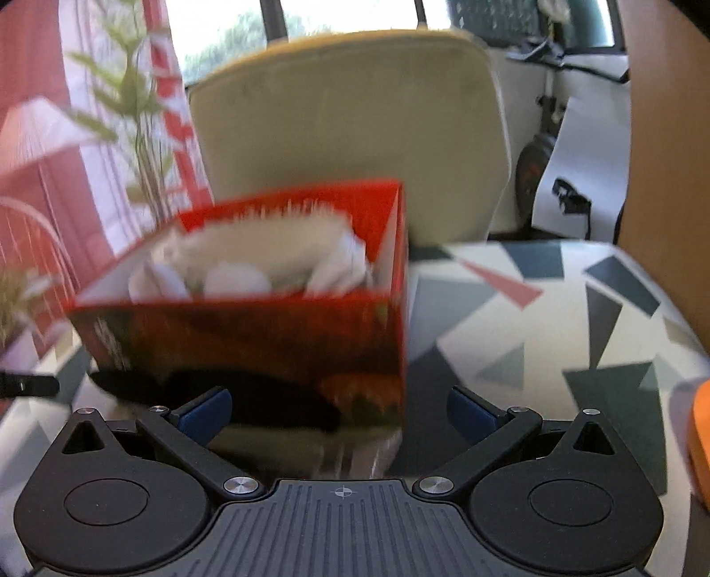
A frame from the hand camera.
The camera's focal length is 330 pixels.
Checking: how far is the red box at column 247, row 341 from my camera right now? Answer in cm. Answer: roughly 20.1 cm
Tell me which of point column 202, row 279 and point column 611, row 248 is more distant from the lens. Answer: point column 611, row 248
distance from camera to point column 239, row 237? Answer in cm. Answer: roughly 33.9 cm
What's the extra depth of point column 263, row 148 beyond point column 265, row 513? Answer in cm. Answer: roughly 35.0 cm
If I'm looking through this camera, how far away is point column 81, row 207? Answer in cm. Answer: roughly 48.4 cm
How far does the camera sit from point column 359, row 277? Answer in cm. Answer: roughly 22.0 cm
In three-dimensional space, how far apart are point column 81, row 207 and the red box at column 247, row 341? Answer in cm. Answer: roughly 57.7 cm
